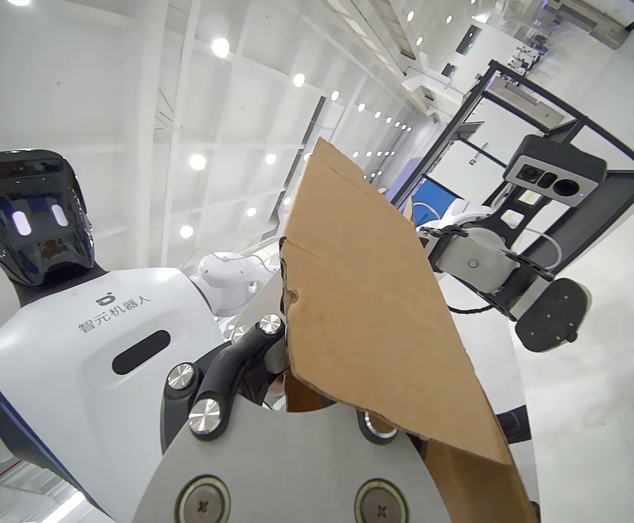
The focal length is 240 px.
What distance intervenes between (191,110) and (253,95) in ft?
3.14

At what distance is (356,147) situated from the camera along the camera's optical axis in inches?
216.24

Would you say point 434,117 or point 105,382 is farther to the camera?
point 434,117

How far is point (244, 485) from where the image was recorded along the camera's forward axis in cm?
4.6

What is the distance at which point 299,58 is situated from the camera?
350.9cm

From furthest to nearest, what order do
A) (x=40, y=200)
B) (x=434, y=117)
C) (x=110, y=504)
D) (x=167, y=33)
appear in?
1. (x=434, y=117)
2. (x=167, y=33)
3. (x=40, y=200)
4. (x=110, y=504)

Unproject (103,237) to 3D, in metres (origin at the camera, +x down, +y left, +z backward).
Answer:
(-0.235, 2.422, -2.961)

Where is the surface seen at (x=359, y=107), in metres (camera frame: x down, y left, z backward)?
(-3.200, -1.316, -4.955)

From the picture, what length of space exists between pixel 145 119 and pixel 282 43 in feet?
7.33

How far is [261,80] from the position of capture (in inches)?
131.28

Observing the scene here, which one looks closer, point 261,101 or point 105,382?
point 105,382

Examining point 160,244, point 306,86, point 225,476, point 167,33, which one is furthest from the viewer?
point 306,86

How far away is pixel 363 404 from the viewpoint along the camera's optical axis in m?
0.05

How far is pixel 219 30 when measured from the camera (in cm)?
264.5

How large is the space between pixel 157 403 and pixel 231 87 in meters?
3.79

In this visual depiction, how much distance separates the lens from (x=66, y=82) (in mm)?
2013

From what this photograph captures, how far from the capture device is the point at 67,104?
211.1 centimetres

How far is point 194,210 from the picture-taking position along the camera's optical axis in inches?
147.24

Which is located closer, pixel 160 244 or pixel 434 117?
pixel 160 244

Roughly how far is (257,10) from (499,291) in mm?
4058

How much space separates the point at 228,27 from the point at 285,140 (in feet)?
5.93

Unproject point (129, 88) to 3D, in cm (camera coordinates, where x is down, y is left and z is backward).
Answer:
(-170.7, 170.9, -233.0)

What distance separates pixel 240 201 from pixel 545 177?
4496 millimetres
